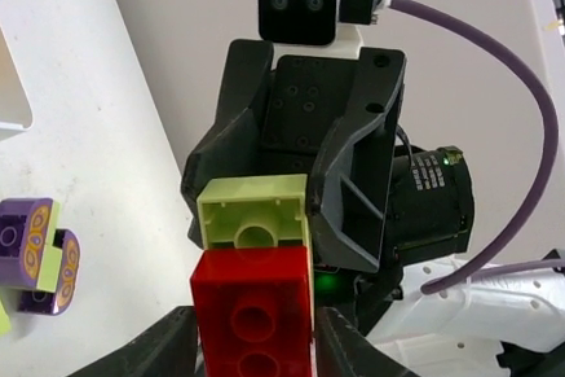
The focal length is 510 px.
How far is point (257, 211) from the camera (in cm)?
14.8
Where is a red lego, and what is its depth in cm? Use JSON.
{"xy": [254, 364], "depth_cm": 14.5}
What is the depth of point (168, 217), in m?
0.674
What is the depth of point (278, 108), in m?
0.241
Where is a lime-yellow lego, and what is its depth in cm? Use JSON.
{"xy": [251, 211], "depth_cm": 14.9}
